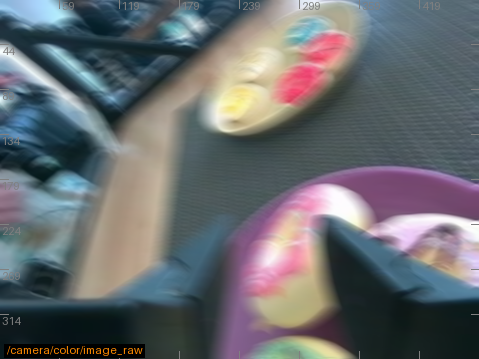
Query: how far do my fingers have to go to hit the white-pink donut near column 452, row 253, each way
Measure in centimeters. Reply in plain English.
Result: The fingertips need to go 7.3 centimetres right, 2.0 centimetres down and 1.9 centimetres forward.
